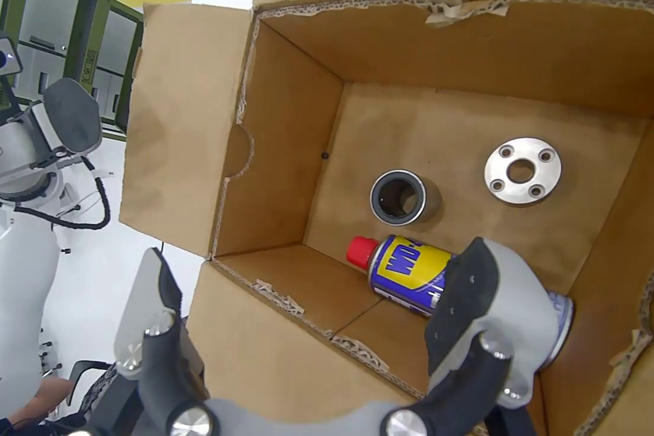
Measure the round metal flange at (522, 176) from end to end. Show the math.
True size: about 5.7 cm
Edge pixels: (522, 137), (522, 204)
Size in the image = 204 - 137 = 67 px
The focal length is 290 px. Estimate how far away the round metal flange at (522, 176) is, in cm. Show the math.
Depth = focal length * true size / size in the image = 290 * 5.7 / 67 = 24.7 cm
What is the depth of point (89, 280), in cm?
244.4
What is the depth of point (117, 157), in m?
2.17
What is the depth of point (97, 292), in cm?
235.3
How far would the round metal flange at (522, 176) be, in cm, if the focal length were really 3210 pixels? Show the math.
Depth = focal length * true size / size in the image = 3210 * 5.7 / 67 = 273.1 cm
